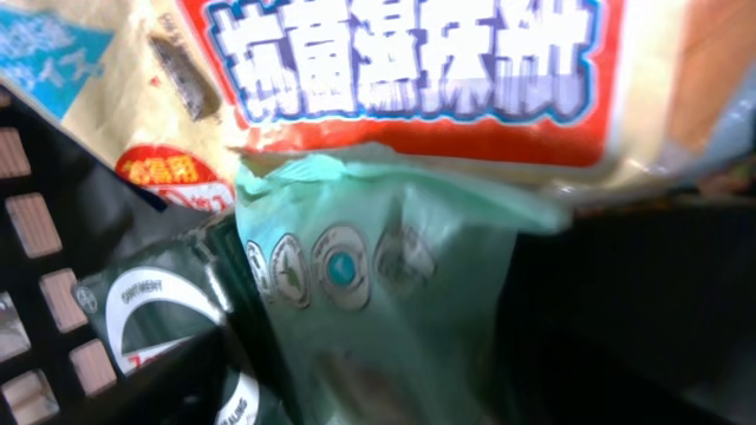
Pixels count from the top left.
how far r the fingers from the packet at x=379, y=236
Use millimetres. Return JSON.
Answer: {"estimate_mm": 43}
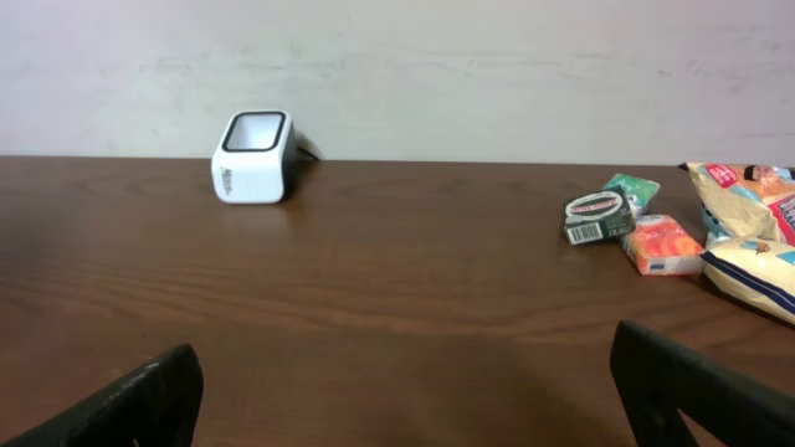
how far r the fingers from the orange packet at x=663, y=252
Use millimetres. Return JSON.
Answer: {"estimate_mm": 365}
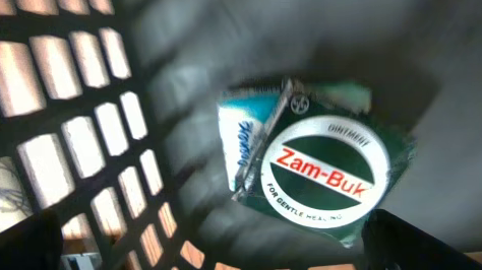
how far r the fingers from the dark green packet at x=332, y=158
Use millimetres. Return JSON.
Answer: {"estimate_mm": 77}
